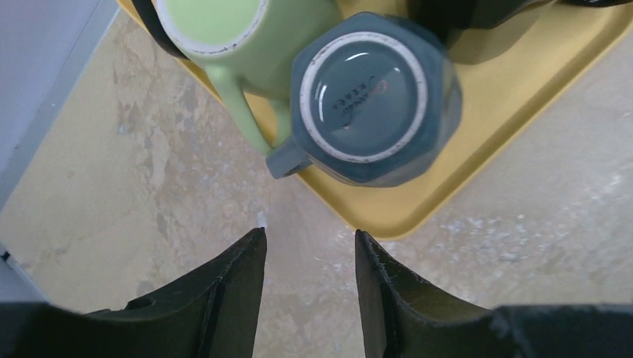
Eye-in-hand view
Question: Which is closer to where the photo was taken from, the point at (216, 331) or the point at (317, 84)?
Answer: The point at (216, 331).

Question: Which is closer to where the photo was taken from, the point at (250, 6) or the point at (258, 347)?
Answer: The point at (250, 6).

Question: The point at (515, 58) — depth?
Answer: 20.1cm.

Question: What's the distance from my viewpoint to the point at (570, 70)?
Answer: 19.3cm.

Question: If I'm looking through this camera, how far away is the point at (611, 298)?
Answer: 20.8cm.

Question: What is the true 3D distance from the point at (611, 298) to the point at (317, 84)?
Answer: 23.5cm.

